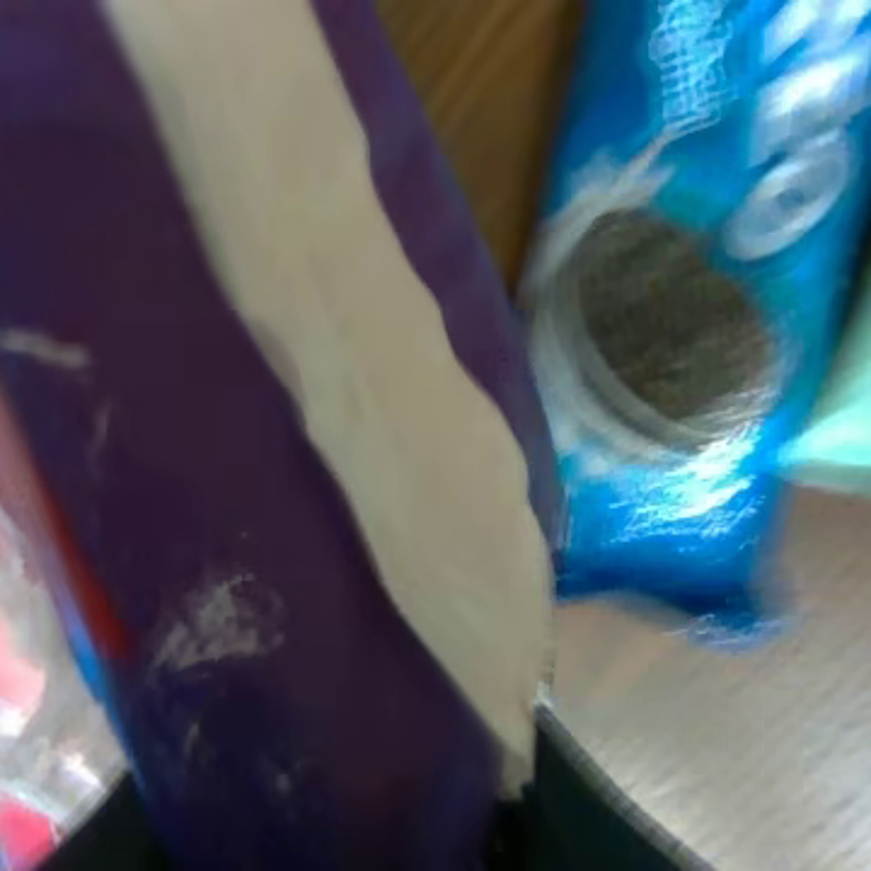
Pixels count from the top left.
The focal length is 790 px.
[request] Between saying the blue packet @ (739, 95) is on the photo's right and saying it is on the photo's left, which is accurate, the second or the first?
[reply] the first
[request] Suppose a sheet of paper hides the photo's right half. Would most of the blue packet @ (739, 95) be hidden?
[reply] yes
